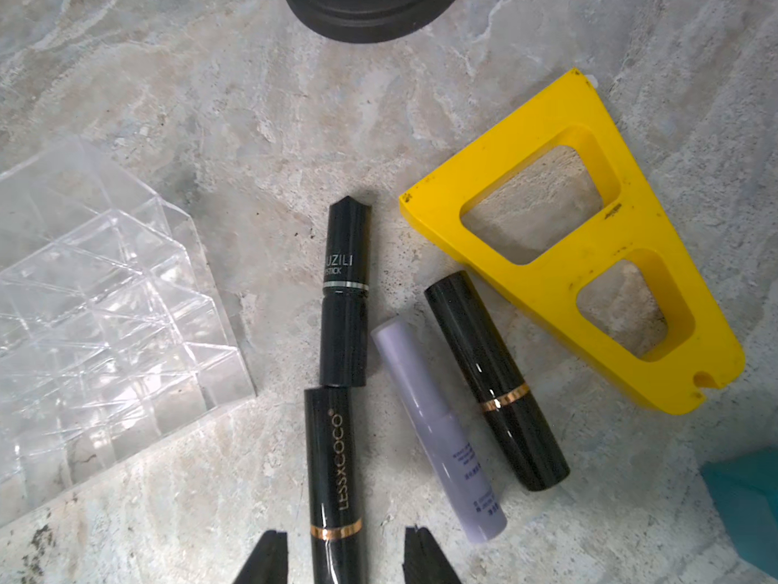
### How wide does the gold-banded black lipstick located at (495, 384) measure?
18 mm.

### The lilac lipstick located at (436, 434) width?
16 mm.

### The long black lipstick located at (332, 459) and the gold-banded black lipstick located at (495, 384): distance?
67 mm.

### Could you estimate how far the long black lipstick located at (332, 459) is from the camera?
145 mm.

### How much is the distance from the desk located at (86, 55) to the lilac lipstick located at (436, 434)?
242 mm.

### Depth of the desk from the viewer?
195 mm.

